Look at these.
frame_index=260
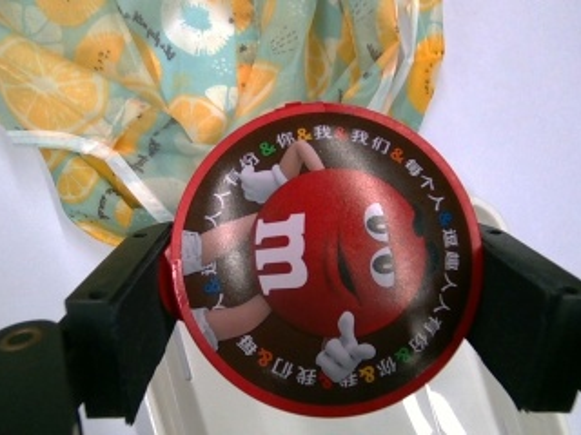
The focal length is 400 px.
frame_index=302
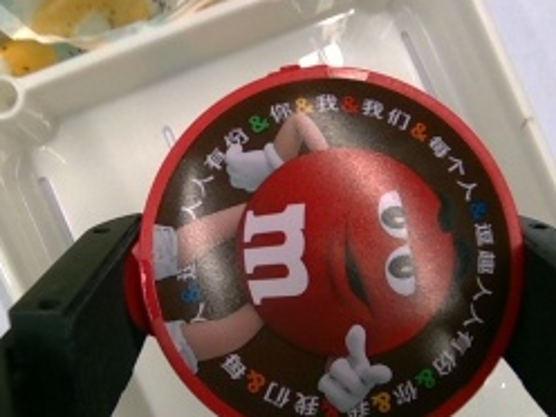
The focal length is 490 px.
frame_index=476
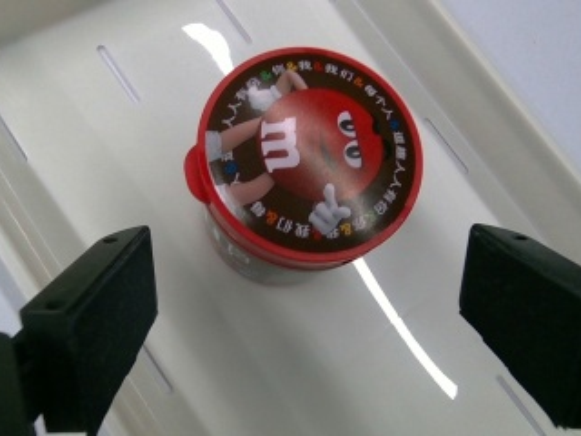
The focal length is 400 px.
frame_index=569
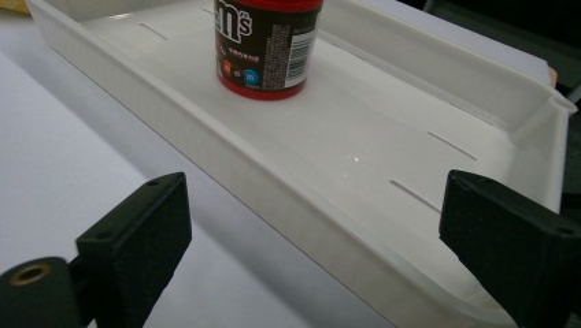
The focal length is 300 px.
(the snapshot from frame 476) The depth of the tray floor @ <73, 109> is 17.6 centimeters.
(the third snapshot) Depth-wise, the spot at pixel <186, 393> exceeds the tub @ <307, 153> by 5.2 centimeters.
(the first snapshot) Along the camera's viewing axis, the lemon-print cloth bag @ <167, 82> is 23.2 centimeters out.
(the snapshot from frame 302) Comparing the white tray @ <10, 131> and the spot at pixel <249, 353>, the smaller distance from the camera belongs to the spot at pixel <249, 353>.
